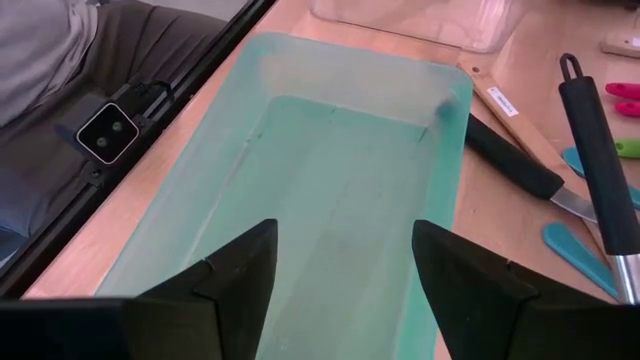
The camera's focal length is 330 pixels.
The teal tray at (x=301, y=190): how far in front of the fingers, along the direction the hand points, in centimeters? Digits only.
16.8
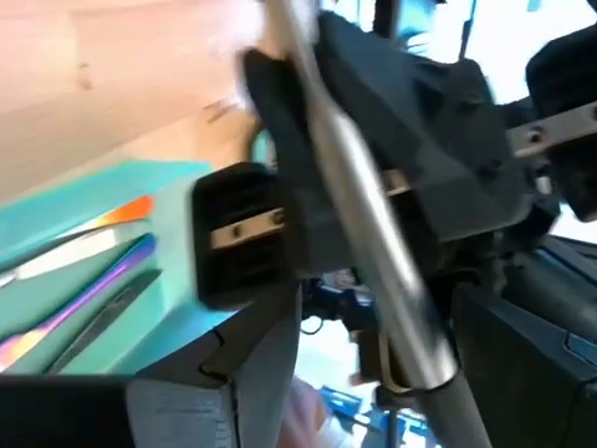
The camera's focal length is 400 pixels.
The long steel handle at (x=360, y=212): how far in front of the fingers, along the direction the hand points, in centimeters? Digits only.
1.2
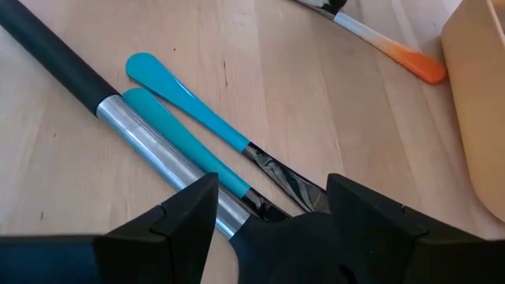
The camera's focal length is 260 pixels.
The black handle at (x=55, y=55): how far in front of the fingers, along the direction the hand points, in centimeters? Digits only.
6.6
